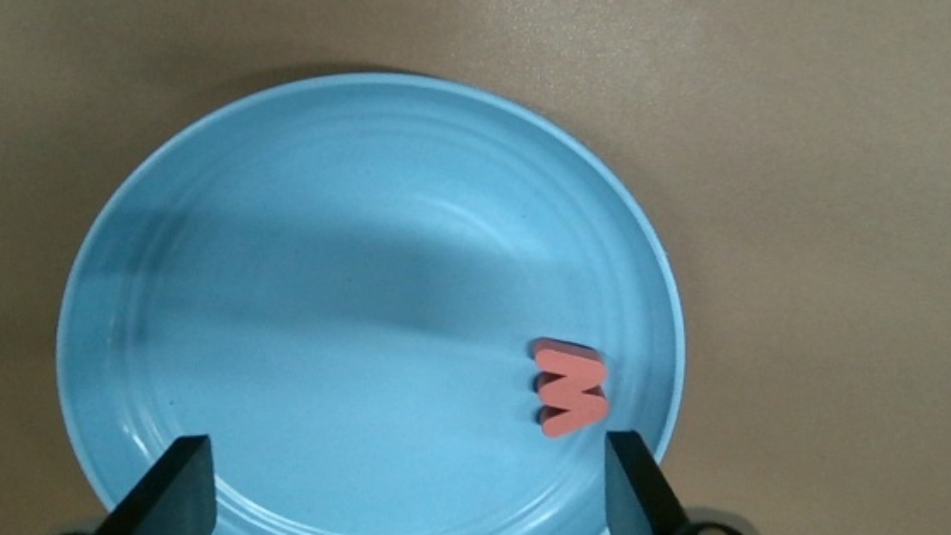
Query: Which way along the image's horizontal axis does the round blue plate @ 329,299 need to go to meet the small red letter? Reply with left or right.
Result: Right.
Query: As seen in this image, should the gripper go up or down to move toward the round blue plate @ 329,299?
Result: Up.
